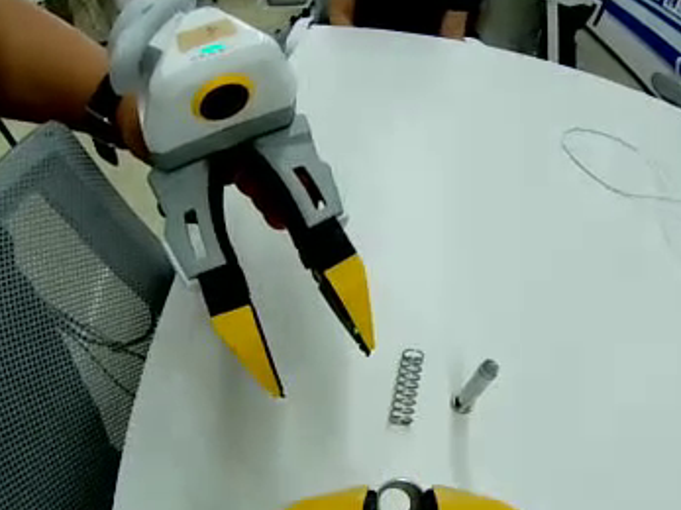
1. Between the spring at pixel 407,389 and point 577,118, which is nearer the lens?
the spring at pixel 407,389
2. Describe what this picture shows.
A hand-held gripper with yellow-tipped jaws is held over a white table with a few small metal parts on it, while another gripper's yellow tips show at the bottom edge.
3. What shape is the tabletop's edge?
Curved
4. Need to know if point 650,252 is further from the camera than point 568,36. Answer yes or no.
no
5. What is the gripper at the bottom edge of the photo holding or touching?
A metal ring-shaped part
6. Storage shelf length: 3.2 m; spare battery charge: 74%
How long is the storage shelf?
The storage shelf is 3.2 m long.
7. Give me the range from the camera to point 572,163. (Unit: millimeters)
452 millimetres
